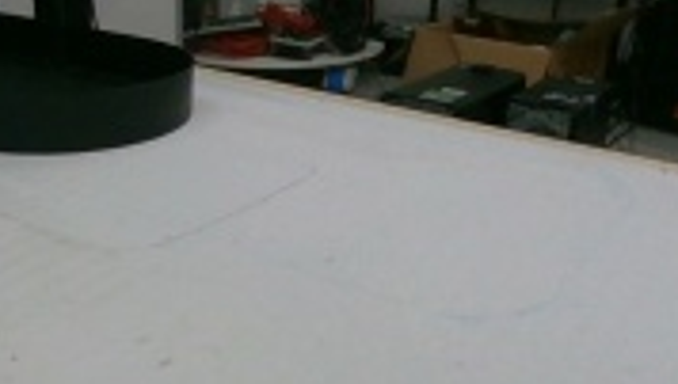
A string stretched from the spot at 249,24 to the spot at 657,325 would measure 2959 mm.
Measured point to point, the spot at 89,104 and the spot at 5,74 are 181 mm apart.
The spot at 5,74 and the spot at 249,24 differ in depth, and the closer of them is the spot at 5,74.
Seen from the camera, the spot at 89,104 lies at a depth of 397 mm.
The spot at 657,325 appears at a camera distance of 277 mm.
